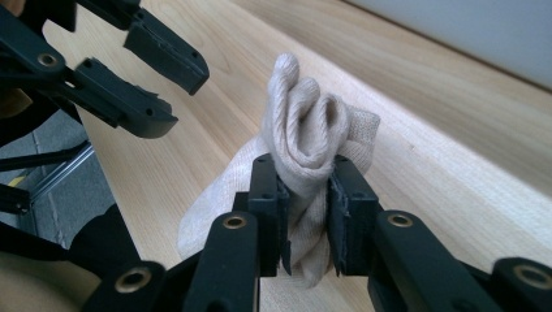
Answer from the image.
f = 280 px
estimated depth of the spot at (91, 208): 1.102m
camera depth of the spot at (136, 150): 0.217m
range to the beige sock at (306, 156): 0.083m
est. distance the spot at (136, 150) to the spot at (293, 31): 0.150m
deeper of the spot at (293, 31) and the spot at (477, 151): the spot at (293, 31)
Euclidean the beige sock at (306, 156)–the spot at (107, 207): 1.201m
